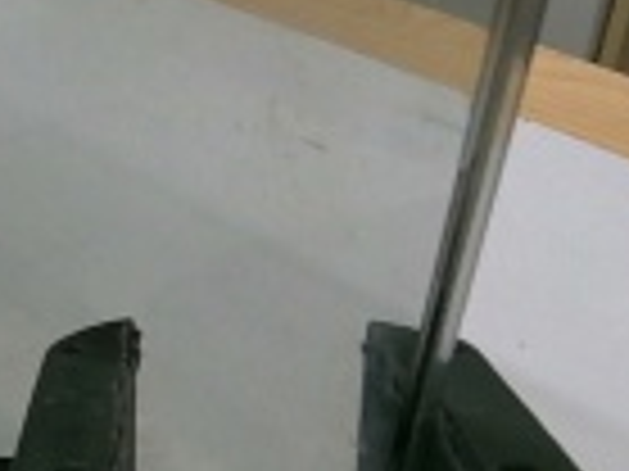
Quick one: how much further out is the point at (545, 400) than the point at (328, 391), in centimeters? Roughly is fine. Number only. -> 17
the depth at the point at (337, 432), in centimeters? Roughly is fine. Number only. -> 8
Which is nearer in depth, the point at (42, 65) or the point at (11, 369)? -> point at (42, 65)
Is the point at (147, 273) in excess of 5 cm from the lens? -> Yes.
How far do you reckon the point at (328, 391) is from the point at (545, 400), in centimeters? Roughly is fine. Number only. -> 18
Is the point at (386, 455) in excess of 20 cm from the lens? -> No.
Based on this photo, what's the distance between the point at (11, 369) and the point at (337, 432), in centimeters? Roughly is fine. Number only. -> 6
